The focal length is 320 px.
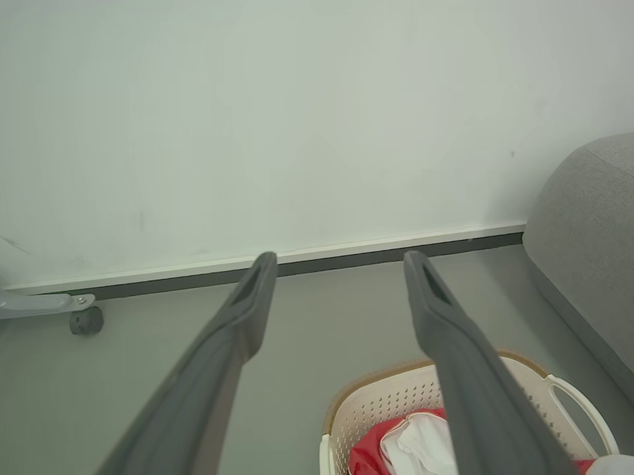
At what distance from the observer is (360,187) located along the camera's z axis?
0.652 meters

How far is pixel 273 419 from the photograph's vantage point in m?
0.508

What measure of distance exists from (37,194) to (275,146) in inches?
17.76

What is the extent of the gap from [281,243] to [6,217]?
529 millimetres

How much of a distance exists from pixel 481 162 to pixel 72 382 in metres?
0.906

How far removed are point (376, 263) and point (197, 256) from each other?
0.414 meters

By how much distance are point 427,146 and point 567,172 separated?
0.244 metres

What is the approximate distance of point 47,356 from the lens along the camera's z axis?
0.634m

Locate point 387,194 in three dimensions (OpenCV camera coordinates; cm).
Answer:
(15.1, -9.0, 66.6)

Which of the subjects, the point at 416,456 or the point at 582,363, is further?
the point at 582,363

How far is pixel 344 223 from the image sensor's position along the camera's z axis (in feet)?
2.289

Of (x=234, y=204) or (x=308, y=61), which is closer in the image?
(x=308, y=61)

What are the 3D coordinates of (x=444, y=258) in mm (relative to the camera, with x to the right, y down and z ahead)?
(317, 51, 766)

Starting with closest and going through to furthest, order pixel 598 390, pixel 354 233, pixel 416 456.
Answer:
pixel 416 456 < pixel 598 390 < pixel 354 233

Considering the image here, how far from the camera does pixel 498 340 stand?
573mm

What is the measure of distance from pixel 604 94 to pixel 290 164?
636 millimetres

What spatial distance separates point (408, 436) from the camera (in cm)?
39.9

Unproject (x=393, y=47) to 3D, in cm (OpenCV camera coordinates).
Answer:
(12.6, -31.1, 51.6)

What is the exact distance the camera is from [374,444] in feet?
1.321

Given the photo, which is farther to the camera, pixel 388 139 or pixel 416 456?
pixel 388 139

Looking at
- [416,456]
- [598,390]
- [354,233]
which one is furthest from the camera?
[354,233]

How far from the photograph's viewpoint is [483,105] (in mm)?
577

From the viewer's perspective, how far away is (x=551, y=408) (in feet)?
1.186
